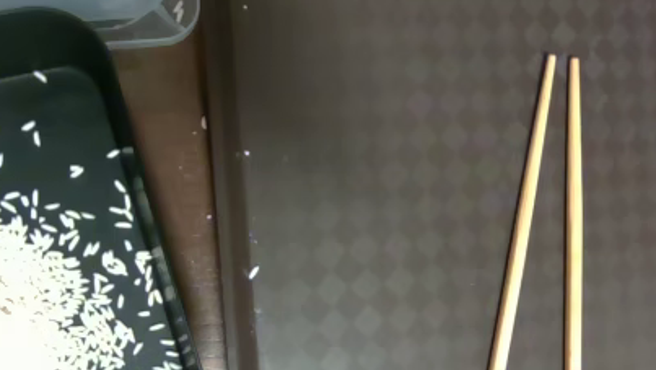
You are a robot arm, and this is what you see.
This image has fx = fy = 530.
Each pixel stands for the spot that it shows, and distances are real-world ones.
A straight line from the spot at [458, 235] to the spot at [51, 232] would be 19.3 centimeters long.
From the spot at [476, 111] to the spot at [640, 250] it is 12.5 centimeters.
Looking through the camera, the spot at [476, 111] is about 28.2 centimeters away.
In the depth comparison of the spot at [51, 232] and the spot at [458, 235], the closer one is the spot at [51, 232].
